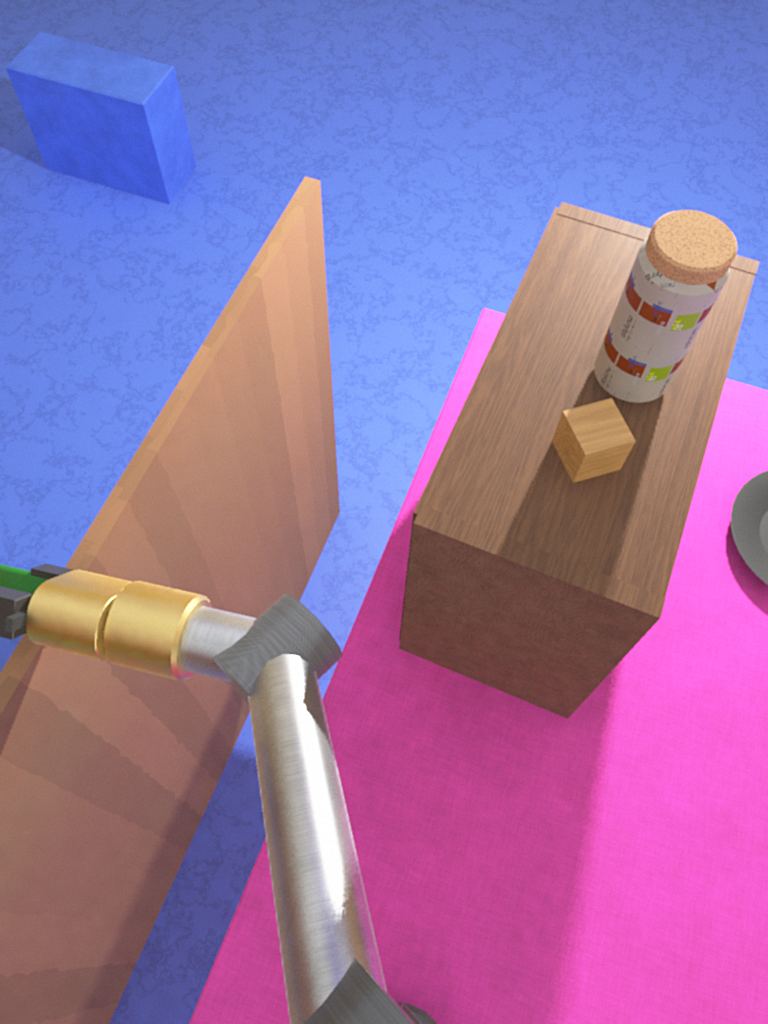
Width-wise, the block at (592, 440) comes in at 0.051 m.
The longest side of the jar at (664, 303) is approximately 0.146 m.
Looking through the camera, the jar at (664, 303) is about 0.535 m away.
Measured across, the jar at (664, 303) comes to 0.058 m.
